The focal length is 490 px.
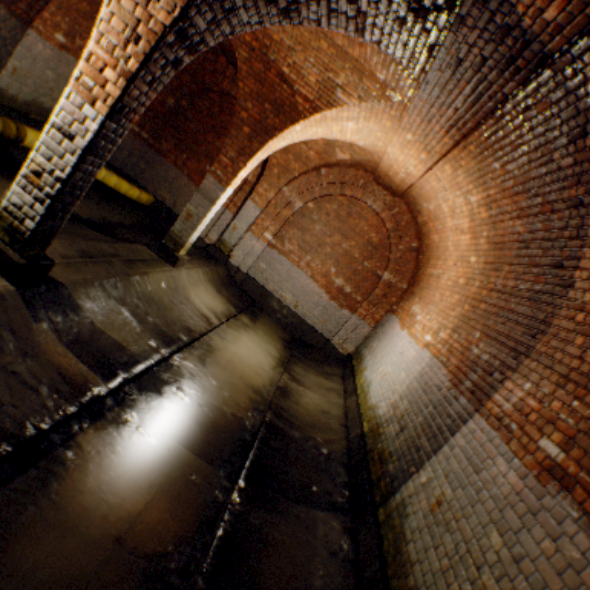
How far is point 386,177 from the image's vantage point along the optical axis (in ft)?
39.6

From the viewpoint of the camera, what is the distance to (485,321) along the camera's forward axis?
6.73 m

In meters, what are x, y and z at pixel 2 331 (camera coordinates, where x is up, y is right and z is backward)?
(-0.33, -2.60, -4.12)

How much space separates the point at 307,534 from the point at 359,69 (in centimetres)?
623

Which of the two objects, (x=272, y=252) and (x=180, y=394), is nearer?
(x=180, y=394)

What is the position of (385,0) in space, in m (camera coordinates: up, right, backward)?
(2.64, 0.79, -4.82)

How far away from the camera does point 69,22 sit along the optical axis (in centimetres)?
1036

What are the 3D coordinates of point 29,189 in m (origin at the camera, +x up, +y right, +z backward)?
(0.99, -2.53, -4.56)

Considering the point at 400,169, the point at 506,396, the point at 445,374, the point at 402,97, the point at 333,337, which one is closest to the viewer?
the point at 506,396

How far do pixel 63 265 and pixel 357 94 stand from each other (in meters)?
5.03

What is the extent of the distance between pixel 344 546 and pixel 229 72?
41.6ft

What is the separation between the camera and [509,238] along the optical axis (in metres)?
6.63

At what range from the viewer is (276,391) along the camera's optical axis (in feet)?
28.5

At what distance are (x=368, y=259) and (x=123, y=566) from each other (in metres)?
12.0

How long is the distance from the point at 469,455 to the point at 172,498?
2828 mm

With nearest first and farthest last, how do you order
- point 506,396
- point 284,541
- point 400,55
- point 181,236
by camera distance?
point 284,541 → point 506,396 → point 400,55 → point 181,236

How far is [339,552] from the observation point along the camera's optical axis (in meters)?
4.70

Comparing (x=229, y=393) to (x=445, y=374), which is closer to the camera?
(x=445, y=374)

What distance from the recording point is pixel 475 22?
14.2 ft

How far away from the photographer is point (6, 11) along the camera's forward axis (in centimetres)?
894

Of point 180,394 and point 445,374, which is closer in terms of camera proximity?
point 180,394

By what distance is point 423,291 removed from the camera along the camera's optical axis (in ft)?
37.3

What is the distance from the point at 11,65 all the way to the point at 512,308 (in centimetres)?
1020
